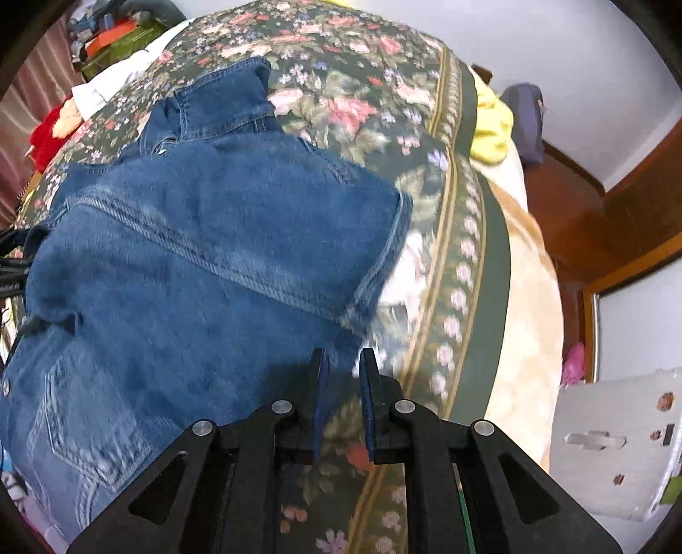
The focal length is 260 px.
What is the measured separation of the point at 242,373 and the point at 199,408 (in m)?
0.030

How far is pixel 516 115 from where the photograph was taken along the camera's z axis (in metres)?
0.897

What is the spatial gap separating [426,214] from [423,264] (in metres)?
0.039

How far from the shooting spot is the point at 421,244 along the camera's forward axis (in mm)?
174

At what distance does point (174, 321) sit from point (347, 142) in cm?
19.6

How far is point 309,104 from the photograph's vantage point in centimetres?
21.3

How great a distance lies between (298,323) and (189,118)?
0.864 feet

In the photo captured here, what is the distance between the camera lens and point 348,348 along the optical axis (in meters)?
0.141

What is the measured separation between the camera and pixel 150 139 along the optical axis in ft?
0.708

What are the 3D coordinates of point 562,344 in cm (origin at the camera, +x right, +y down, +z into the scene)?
(23.1, 6.0, 20.1)

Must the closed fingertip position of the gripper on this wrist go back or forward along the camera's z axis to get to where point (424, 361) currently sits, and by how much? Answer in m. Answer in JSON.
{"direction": "forward", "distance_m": 0.025}

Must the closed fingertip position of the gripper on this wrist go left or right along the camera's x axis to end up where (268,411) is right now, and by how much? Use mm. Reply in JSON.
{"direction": "left", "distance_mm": 25}

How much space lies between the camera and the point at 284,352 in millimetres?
127

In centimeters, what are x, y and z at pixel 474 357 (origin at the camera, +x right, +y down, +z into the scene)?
(8.6, 4.6, 15.3)

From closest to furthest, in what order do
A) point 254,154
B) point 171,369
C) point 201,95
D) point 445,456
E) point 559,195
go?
point 445,456 → point 171,369 → point 254,154 → point 201,95 → point 559,195

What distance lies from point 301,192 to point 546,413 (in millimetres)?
259

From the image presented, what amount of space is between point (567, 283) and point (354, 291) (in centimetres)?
125.1

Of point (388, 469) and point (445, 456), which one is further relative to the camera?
point (388, 469)

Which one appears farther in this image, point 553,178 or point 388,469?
point 553,178

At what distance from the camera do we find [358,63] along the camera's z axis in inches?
9.99

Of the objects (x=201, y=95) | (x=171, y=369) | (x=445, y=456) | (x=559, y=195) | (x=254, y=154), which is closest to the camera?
(x=445, y=456)

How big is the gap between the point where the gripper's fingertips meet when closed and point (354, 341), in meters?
0.016

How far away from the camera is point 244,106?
0.193 metres

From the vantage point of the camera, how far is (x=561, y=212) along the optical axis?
101.1cm

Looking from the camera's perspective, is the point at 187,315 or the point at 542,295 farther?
the point at 542,295

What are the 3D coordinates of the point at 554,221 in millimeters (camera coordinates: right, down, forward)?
(1063, -332, 977)

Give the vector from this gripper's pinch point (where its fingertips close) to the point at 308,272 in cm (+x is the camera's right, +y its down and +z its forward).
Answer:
(-1.9, -4.4, 0.8)
